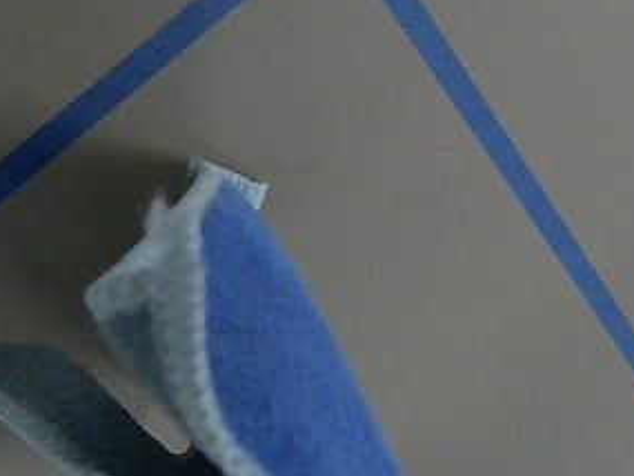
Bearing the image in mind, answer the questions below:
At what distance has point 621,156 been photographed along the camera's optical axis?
15.75 inches

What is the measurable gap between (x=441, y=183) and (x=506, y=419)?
0.417 feet

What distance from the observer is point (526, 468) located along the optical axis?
1.528 ft

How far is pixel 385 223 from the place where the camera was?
0.372 m

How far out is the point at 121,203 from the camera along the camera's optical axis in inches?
12.98

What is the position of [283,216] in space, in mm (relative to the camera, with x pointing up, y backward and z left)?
(7, -355, 11)

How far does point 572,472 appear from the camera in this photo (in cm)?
48.0

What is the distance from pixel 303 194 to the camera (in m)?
0.353

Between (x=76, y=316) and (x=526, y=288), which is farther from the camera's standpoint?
(x=526, y=288)

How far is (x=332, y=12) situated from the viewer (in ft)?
1.066

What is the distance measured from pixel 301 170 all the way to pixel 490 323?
11.6 cm

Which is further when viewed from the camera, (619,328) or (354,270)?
(619,328)

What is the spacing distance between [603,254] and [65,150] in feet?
0.735

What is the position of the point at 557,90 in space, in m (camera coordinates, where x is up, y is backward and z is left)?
(0.054, -0.373, -0.088)

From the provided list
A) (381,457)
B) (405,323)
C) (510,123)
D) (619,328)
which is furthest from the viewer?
(619,328)

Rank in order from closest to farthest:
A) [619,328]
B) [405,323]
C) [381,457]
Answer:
[381,457] < [405,323] < [619,328]

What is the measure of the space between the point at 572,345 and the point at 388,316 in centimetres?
9.6

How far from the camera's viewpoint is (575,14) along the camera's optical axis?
36.0 centimetres

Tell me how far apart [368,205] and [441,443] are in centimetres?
12.7

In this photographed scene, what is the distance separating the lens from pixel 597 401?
46.3cm

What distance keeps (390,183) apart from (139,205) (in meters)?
0.089

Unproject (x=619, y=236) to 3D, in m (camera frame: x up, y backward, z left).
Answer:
(0.000, -0.420, -0.125)

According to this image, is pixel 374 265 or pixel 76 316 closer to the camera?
pixel 76 316
